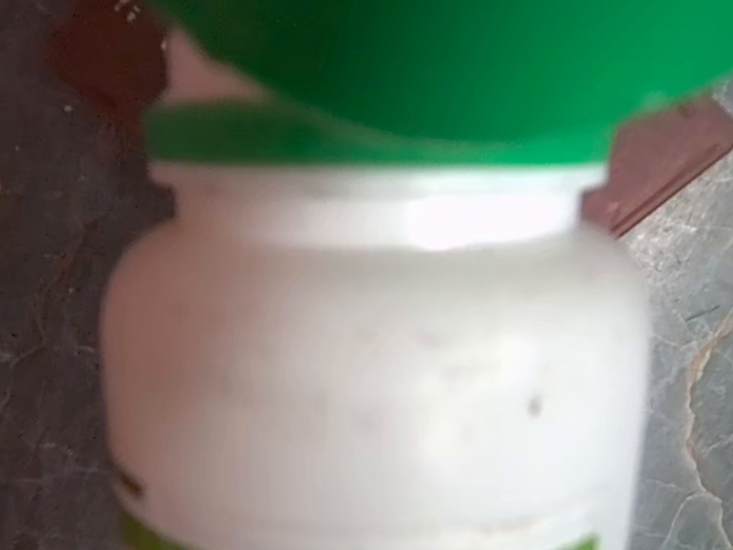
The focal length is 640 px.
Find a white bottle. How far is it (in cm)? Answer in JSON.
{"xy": [376, 323], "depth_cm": 4.5}
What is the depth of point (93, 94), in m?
0.13
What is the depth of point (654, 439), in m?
0.17
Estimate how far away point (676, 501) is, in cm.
16.9
